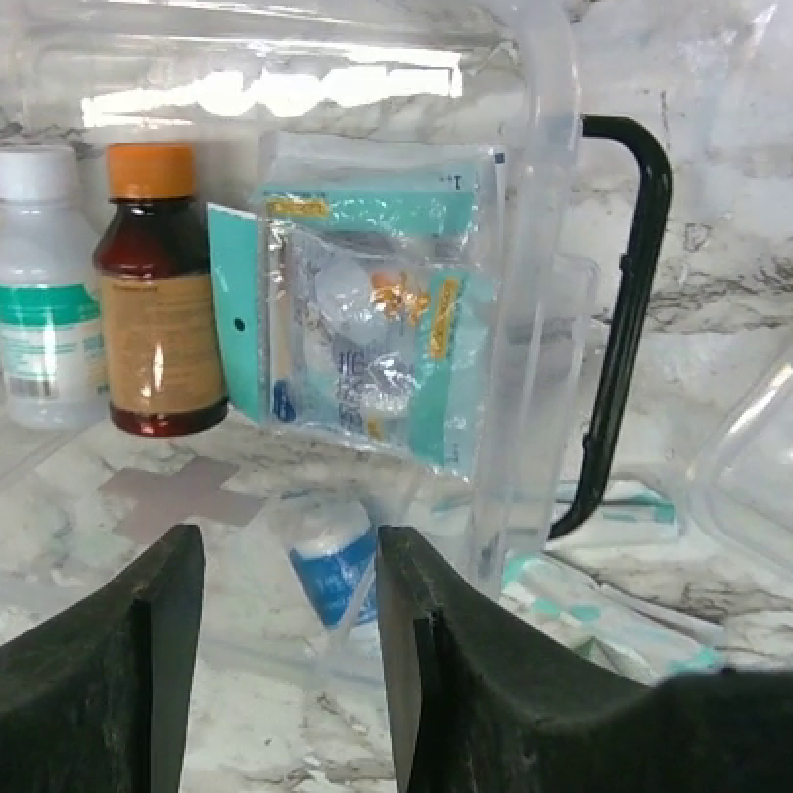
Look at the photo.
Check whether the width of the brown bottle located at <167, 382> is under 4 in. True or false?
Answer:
True.
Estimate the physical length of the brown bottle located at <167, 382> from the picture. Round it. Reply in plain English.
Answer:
Maybe 4 in.
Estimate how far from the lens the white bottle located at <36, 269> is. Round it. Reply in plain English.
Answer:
10 in, roughly.
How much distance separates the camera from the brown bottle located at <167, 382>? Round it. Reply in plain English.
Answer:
The depth is 11 in.
